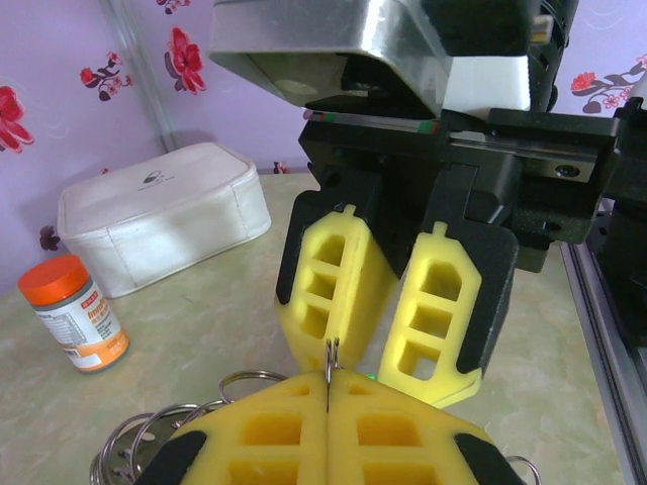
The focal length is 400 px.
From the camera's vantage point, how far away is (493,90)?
0.123m

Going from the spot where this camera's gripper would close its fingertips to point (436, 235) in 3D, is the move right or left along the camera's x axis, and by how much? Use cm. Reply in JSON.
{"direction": "right", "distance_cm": 3.0}

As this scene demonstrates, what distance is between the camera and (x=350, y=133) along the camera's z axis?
131 millimetres

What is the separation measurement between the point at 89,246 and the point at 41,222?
25.1 cm

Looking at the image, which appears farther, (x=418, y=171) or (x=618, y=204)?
(x=618, y=204)

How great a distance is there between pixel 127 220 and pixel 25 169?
0.903 ft

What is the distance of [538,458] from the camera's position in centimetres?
25.0

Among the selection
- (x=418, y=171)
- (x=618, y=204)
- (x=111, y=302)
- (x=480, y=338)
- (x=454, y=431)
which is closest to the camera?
(x=454, y=431)

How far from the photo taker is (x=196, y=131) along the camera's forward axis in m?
0.836

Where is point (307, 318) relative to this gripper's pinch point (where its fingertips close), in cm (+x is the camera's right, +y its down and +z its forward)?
(-0.6, -0.5, 3.4)

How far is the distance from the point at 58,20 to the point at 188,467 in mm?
817

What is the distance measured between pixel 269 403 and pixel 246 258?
1.499 ft

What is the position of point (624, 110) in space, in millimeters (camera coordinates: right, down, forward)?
(234, -102, 306)

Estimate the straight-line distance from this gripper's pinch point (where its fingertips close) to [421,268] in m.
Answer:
0.038

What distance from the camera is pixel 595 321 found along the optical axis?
1.110 ft

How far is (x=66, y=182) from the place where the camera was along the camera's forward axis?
661 mm

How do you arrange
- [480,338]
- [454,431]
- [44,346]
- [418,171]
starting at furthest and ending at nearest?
[44,346], [418,171], [480,338], [454,431]

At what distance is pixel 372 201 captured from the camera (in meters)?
0.125

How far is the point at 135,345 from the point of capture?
0.411m

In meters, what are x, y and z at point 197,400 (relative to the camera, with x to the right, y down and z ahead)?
(-0.107, 0.135, 0.336)

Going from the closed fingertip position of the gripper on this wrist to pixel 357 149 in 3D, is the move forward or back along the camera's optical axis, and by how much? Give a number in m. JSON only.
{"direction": "forward", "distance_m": 0.032}

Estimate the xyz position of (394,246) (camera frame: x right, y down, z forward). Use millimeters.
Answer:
(27, 1, 149)

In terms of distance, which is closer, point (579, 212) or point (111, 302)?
point (579, 212)

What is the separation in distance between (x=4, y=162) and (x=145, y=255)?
293 mm

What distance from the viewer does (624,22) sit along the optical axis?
524mm

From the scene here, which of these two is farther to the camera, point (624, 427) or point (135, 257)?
point (135, 257)

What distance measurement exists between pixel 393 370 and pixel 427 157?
0.205ft
